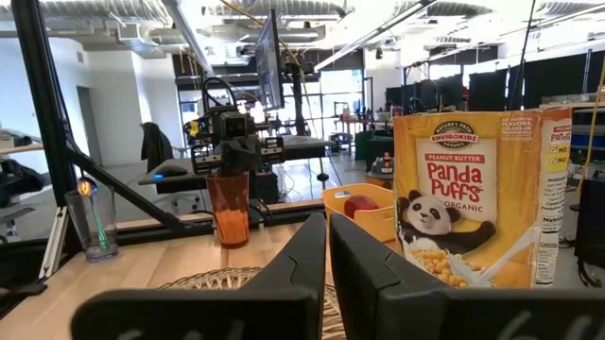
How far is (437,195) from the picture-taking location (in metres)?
0.373

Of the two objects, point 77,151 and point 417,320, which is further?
point 77,151

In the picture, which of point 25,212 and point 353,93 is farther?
point 353,93

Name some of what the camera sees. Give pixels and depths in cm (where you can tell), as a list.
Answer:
- clear glass (92,224)
- cup (228,208): 63.2 cm
- cereal box (469,195): 35.0 cm
- bin (379,216): 60.9 cm
- apple (359,205)

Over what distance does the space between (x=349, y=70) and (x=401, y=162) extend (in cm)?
526.6

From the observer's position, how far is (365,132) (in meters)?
5.179

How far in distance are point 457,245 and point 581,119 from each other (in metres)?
4.334

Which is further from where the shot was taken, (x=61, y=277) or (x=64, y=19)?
(x=64, y=19)

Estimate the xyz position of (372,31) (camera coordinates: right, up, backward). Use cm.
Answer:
(116.1, 225.2, -486.9)

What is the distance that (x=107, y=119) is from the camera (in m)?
5.345

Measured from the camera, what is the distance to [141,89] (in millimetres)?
5330

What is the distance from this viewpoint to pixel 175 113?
5.402 meters

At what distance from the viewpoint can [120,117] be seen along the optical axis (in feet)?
17.570

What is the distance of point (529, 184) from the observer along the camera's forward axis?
314 millimetres

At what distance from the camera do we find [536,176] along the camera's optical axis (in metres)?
0.309

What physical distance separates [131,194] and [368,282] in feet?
2.434

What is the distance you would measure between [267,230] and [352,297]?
67.5cm

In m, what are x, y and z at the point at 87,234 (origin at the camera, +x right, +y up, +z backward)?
(-0.443, -0.131, -0.628)
